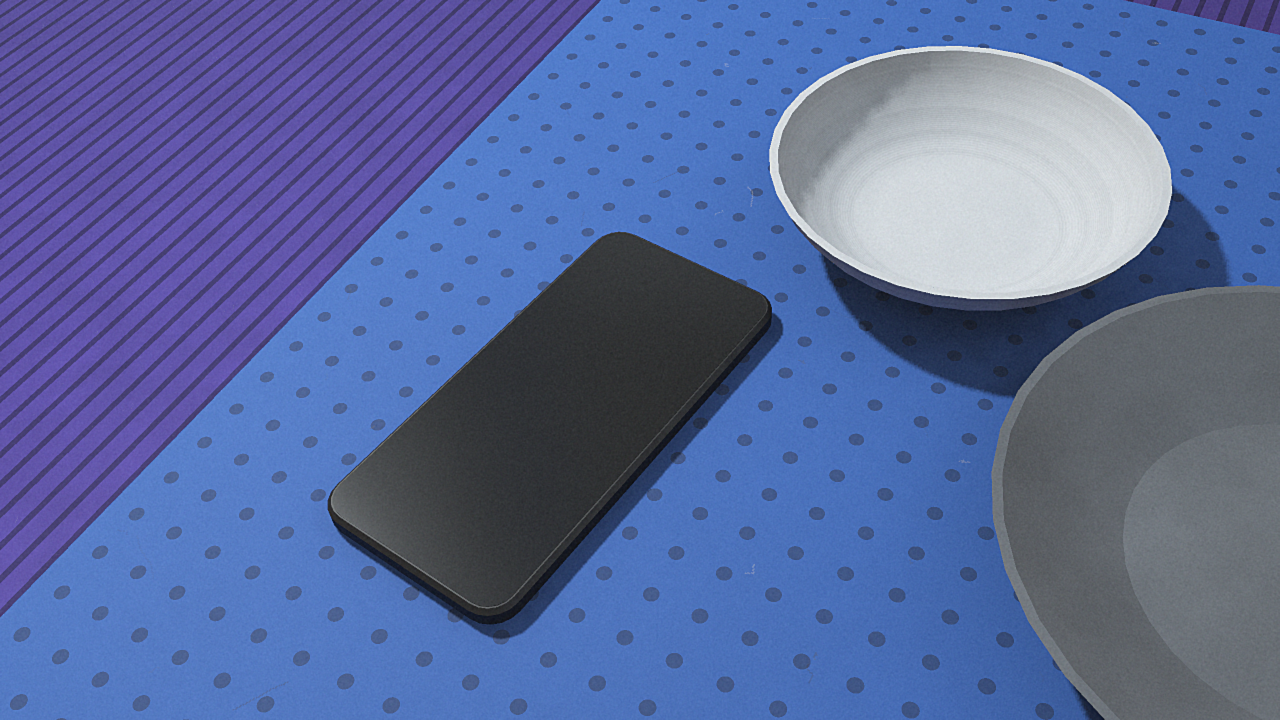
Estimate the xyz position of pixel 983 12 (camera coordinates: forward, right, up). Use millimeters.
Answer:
(553, 153, 154)

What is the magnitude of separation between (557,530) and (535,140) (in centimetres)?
19.8

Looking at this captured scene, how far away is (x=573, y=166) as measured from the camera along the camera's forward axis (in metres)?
0.497

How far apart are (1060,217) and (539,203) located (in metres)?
0.195

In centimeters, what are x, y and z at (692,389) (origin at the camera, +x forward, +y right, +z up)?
(40.6, 1.7, -1.0)

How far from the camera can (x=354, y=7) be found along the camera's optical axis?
67.29 inches

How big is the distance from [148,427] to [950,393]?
1.006 metres

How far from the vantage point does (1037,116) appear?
47.7 cm

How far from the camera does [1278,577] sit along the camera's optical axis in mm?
353

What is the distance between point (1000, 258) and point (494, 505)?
0.662ft

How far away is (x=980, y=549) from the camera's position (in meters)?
0.369

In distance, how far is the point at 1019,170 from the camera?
0.475 meters

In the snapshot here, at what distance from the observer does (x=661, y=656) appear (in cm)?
35.1

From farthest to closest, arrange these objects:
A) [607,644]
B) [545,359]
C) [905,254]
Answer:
[905,254] → [545,359] → [607,644]

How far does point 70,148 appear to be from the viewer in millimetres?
1531

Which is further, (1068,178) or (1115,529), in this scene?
(1068,178)

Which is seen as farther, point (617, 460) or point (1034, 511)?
point (617, 460)
